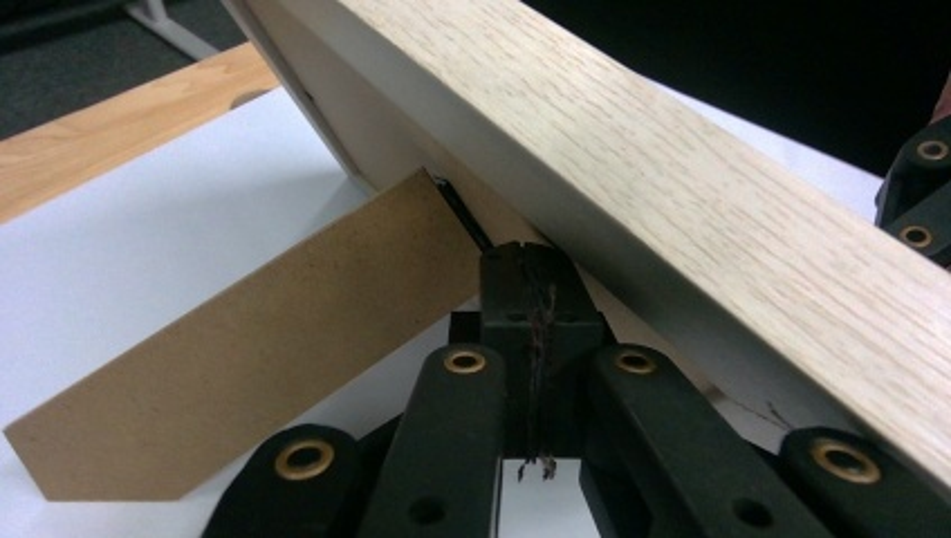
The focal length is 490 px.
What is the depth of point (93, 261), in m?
0.254
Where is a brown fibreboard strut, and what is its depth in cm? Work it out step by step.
Position in the image: (245, 359)
Endpoints: (43, 492), (461, 231)
Span in the image = sqrt((461 - 43)**2 + (492 - 231)**2) = 493 px
True span ~ 17.9 cm
Depth = focal length * true span / span in the image = 490 * 17.9 / 493 = 17.8 cm
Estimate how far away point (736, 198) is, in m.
0.082
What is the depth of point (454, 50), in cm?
9.7
